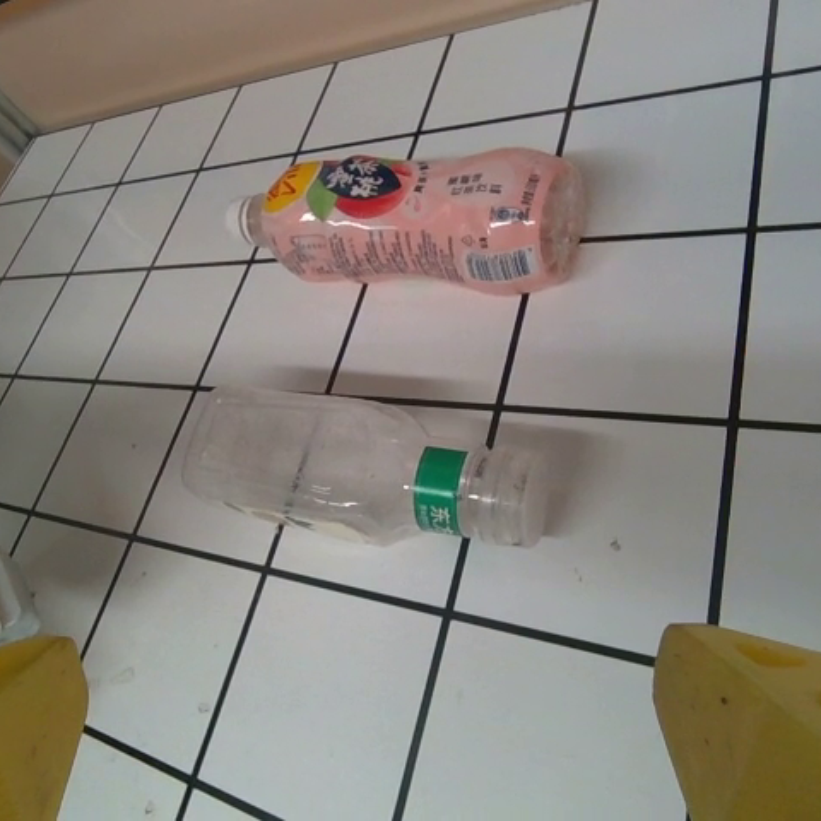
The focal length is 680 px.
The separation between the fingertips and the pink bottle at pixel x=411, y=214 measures 27.9 cm.
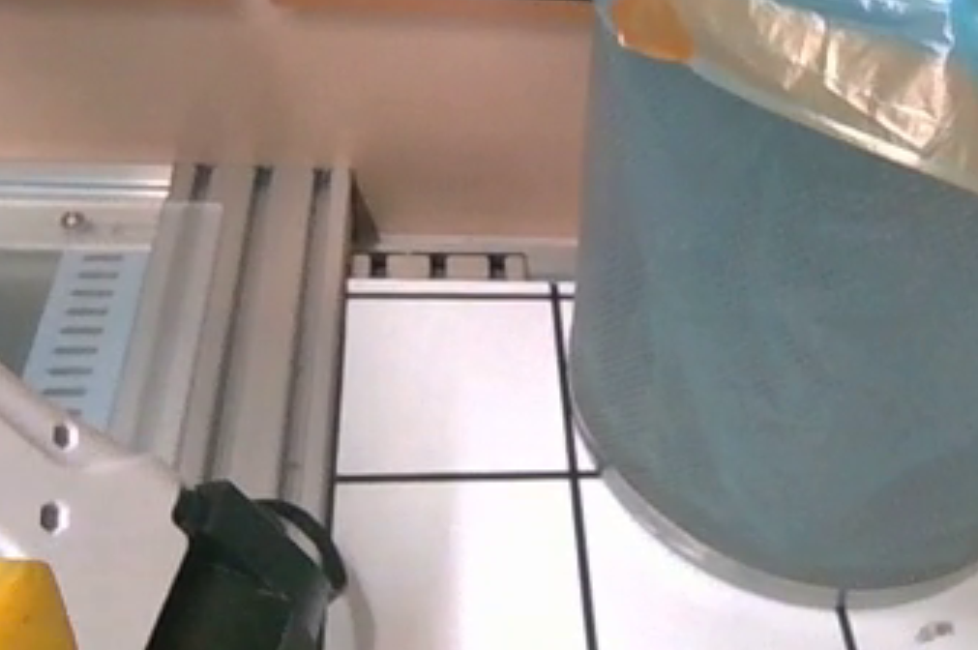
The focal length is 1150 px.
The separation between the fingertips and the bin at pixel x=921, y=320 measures 24.4 cm.
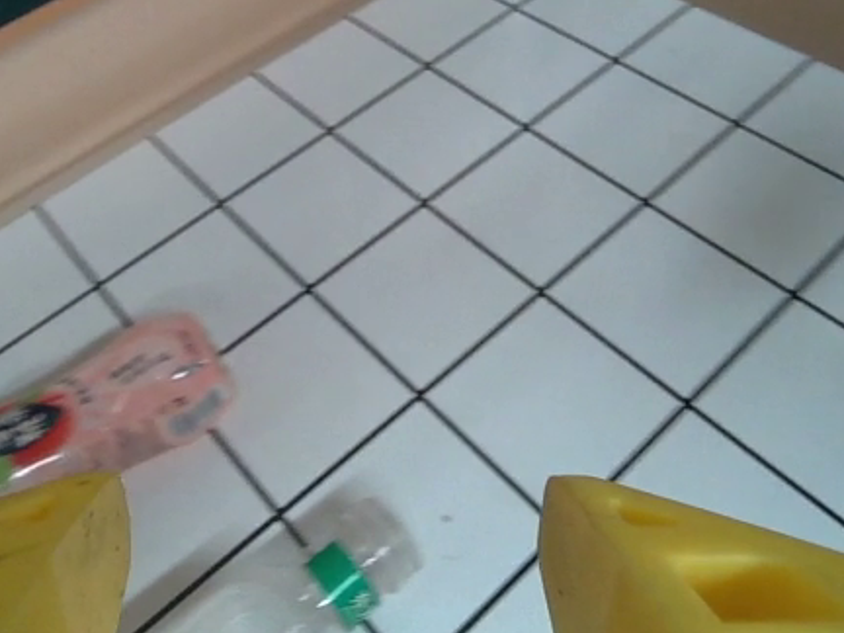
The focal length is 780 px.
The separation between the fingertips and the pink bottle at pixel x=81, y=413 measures 32.2 cm.
